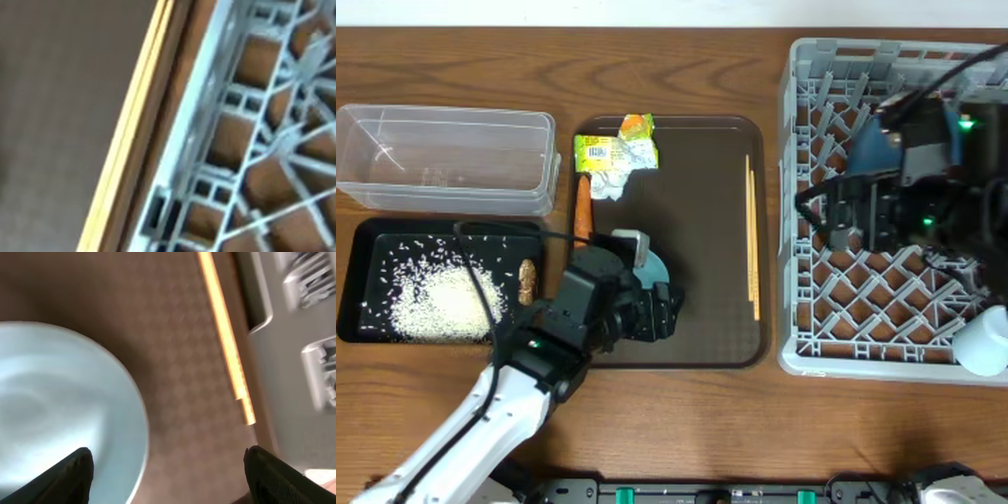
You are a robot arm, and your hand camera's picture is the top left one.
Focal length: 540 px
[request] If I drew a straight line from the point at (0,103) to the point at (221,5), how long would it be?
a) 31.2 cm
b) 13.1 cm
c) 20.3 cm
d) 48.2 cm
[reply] c
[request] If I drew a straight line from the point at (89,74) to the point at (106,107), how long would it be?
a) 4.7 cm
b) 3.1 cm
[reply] b
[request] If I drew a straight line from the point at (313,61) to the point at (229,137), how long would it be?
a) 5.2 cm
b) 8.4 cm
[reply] b
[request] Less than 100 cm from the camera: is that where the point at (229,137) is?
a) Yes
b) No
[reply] a
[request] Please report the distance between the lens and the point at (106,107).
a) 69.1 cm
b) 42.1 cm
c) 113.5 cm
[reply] b
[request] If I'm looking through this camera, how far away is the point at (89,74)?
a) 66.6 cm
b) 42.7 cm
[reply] b
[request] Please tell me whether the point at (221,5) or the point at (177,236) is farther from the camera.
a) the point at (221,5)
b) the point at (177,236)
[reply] b
